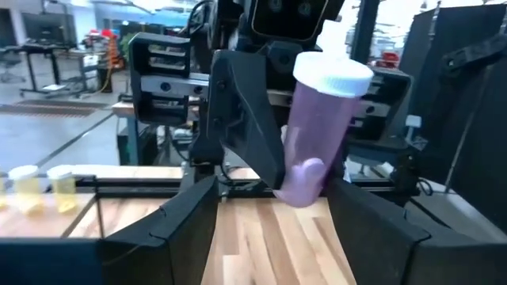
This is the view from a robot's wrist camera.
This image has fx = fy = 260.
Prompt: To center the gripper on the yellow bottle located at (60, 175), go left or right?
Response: From what I can see, left.

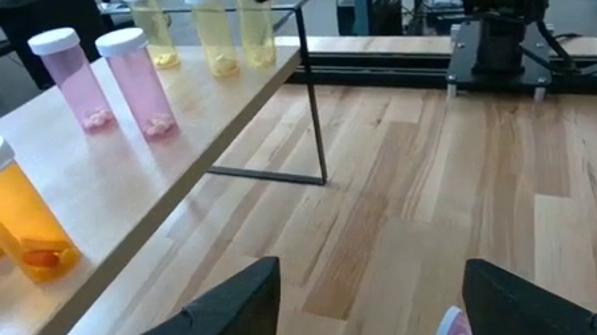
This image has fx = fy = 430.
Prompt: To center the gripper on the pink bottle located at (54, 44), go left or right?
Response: From what I can see, left.

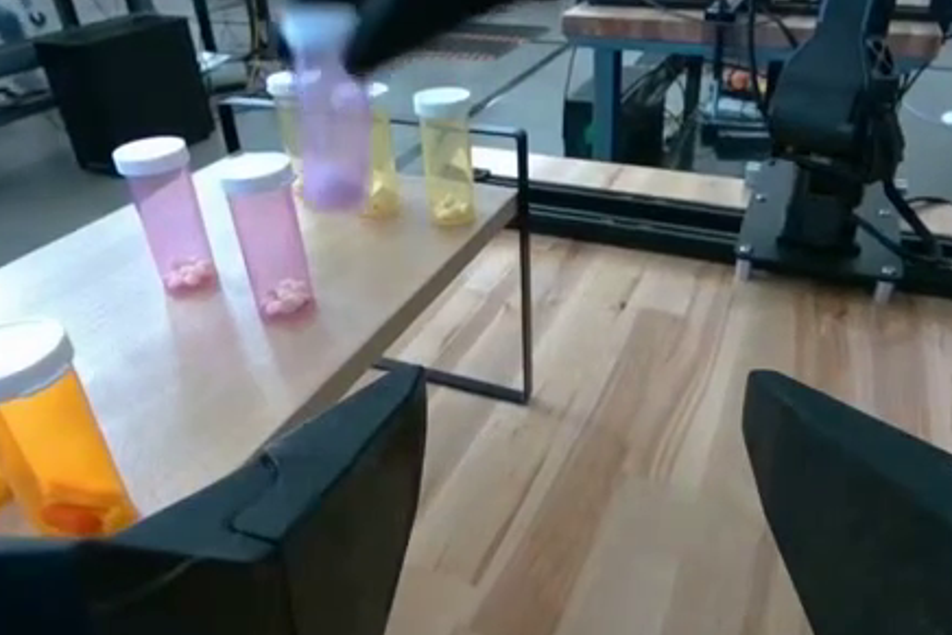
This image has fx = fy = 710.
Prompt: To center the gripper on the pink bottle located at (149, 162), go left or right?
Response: From what I can see, left.

